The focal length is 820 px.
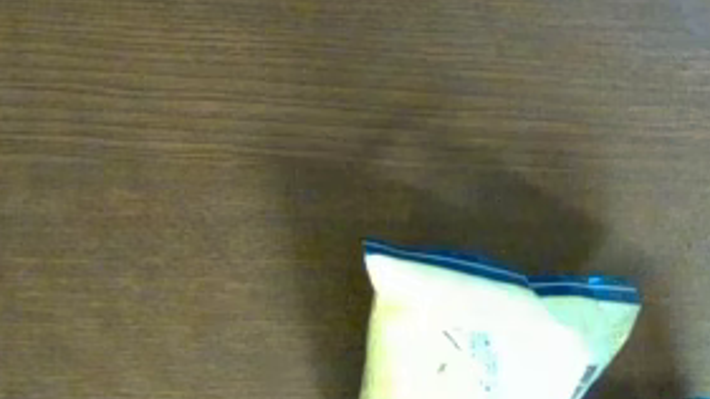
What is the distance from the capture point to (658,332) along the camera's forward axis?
0.410m

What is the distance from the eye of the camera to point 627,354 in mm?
407

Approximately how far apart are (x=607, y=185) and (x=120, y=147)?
22.9 centimetres

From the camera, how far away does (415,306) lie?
331mm

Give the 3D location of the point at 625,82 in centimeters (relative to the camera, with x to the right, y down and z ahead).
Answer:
(12.8, -5.7, 40.4)

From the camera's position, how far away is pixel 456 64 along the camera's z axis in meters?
0.389

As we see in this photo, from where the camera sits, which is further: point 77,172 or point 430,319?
point 77,172

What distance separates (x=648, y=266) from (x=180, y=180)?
0.225 m

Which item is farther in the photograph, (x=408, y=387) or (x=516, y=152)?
(x=516, y=152)

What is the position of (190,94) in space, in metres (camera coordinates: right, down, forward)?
(-0.075, -0.048, 0.367)

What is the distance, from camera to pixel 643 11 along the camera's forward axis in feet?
1.330

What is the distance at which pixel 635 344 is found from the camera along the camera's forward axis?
1.337 ft

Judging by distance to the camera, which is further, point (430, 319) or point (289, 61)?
point (289, 61)

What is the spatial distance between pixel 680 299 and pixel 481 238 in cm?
10.2

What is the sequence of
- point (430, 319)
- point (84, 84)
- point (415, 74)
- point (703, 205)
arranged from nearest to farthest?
point (430, 319) < point (84, 84) < point (415, 74) < point (703, 205)

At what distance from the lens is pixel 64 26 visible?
0.356 metres

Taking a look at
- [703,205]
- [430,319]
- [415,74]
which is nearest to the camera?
[430,319]

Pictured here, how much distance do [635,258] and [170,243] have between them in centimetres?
22.0

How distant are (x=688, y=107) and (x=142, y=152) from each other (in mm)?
261

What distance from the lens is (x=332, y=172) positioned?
14.94 inches

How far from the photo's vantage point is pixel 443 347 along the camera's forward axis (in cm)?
33.4

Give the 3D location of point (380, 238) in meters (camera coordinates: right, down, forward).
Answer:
(0.011, 0.018, 0.384)

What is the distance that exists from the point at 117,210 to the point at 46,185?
34mm
